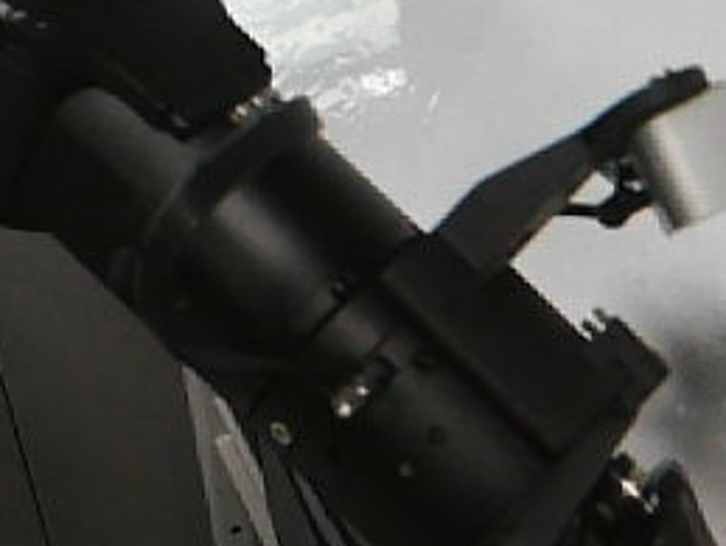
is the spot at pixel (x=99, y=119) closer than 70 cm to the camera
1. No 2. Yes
2
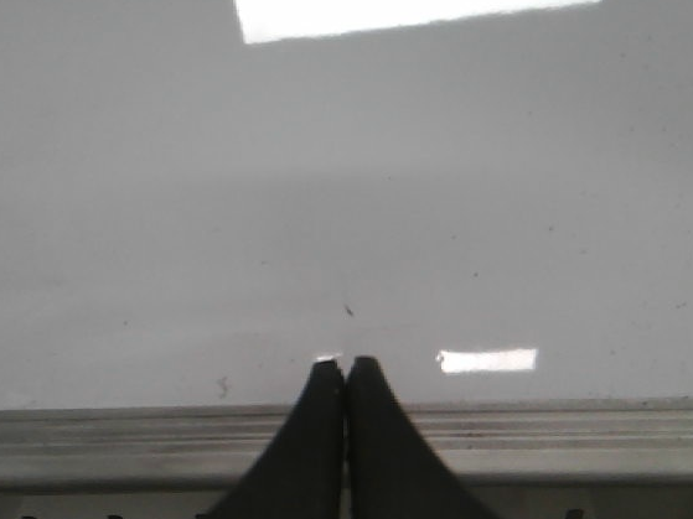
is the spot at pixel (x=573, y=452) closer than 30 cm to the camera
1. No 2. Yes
2
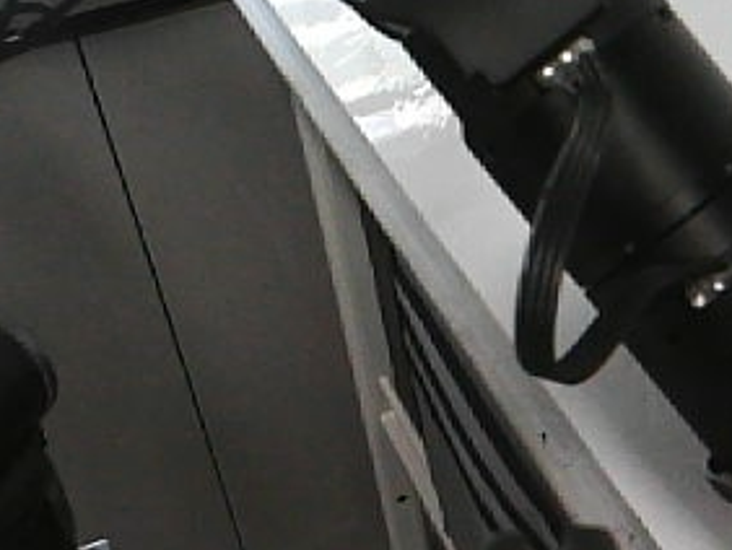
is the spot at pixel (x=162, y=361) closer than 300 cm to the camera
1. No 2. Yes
2
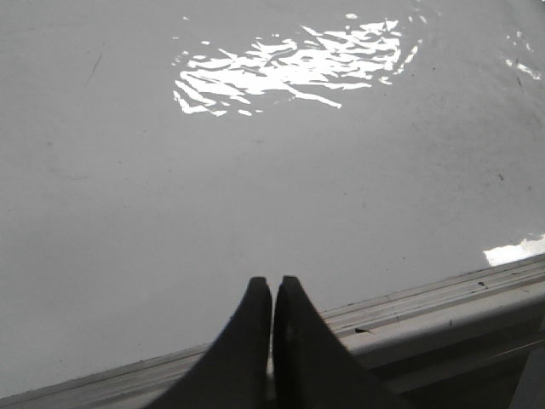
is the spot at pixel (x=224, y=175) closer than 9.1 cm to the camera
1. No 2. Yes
1
